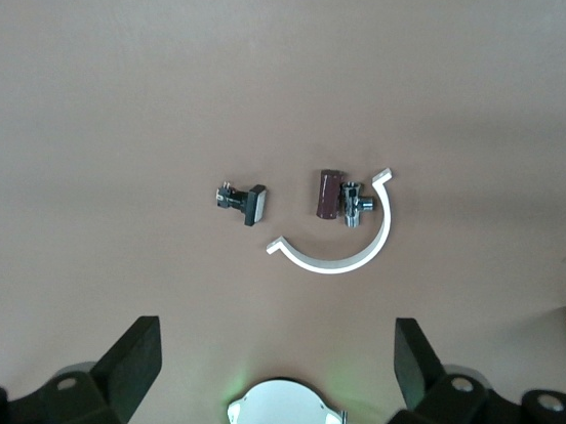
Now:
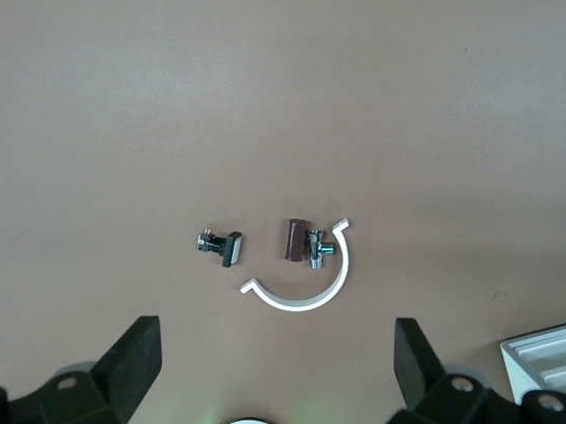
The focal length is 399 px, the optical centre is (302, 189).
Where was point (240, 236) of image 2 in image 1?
[264, 189]
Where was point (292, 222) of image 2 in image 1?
[324, 174]
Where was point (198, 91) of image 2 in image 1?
[205, 16]
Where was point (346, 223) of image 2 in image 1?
[388, 175]
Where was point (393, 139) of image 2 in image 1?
[450, 69]
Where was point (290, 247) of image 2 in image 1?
[322, 203]
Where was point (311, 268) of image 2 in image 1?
[346, 226]
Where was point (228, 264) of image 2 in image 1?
[251, 223]
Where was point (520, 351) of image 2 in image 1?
out of view
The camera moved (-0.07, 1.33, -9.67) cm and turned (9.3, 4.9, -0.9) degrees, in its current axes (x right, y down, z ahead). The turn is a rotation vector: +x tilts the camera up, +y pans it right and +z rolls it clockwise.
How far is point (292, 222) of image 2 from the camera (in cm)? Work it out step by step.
Match in image 1: (324, 174)
Lens distortion: small
With the camera's turn undone = (324, 174) rotated by (-9.3, -4.9, 0.9) degrees = (290, 239)
Disparity in y = 239 - 222 = 17 px
Pixels from centre = 239 - 189 = 50 px
Depth = (focal length * move down - pixels from centre * move ahead) / disparity = (399 * 1.33 - 50 * (-9.67)) / 17 = (530.67 - (-483.5)) / 17 = 1014.17 / 17 = 59.7 cm
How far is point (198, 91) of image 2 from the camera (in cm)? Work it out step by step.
Match in image 1: (205, 16)
Lens distortion: small
With the camera's turn undone = (205, 16) rotated by (-9.3, -4.9, 0.9) degrees = (177, 84)
Disparity in x = 177 - 198 = -21 px
Pixels from centre = 177 - 302 = -125 px
Depth = (focal length * move right - pixels from centre * move ahead) / disparity = (399 * (-0.07) - (-125) * (-9.67)) / (-21) = (-27.93 - 1208.75) / (-21) = -1236.68 / (-21) = 58.9 cm
